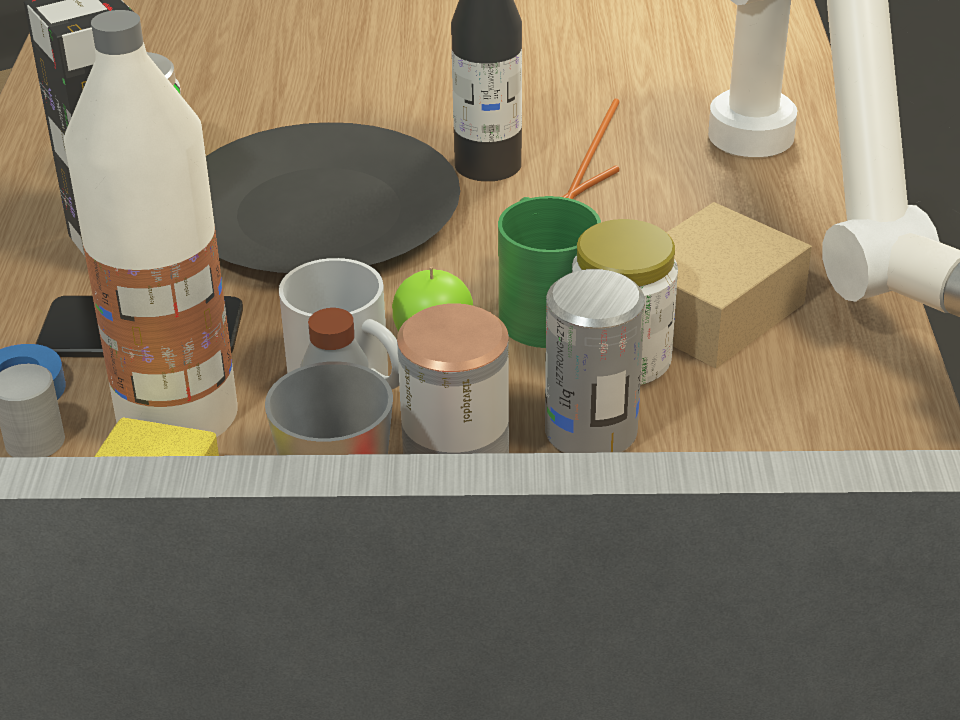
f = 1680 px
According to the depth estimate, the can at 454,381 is one hundred nine centimetres from the camera.
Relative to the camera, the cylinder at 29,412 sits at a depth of one hundred sixteen centimetres.
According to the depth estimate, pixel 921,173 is two hundred seventy-seven centimetres from the camera.
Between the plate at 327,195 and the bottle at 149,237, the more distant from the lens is the plate.
